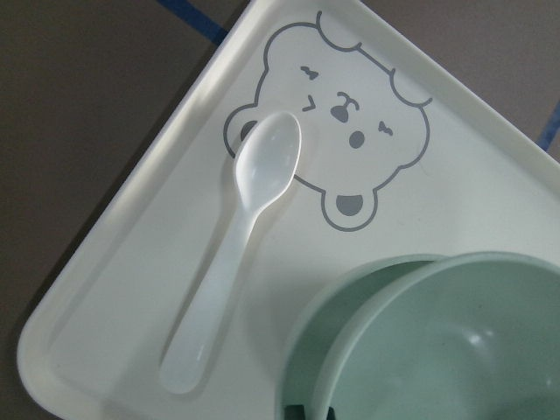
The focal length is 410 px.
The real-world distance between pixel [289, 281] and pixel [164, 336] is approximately 7.3 cm.
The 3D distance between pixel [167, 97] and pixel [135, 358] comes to 14.0 cm.
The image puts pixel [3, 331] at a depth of 20.5 cm.
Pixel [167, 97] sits 21.9 cm from the camera.
